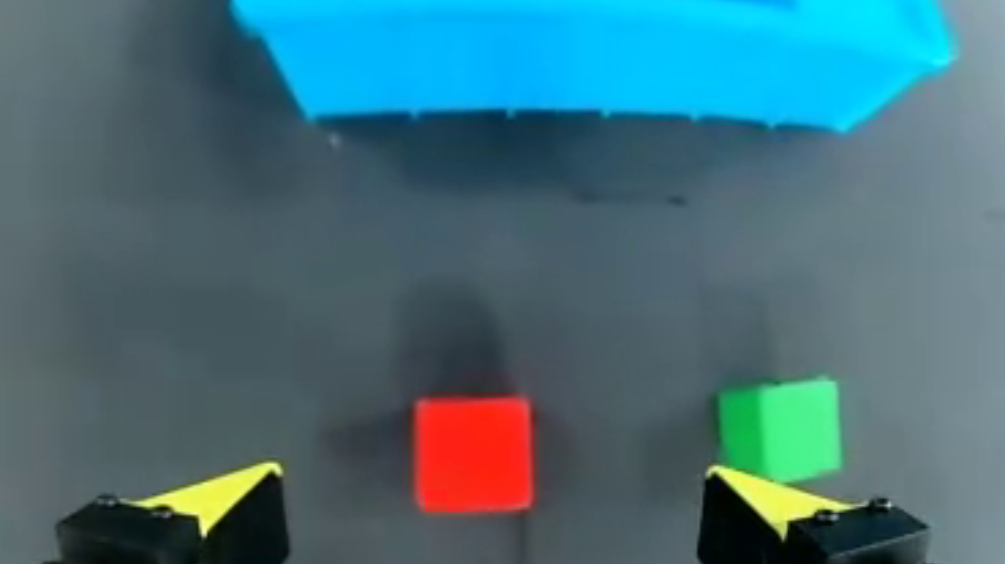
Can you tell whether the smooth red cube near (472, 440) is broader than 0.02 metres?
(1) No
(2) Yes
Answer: 2
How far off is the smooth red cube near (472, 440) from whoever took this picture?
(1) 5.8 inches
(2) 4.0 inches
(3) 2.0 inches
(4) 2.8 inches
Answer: 1
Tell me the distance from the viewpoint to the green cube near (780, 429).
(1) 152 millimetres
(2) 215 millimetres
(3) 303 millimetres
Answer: 1
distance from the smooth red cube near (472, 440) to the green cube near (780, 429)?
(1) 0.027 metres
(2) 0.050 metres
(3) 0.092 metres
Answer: 3
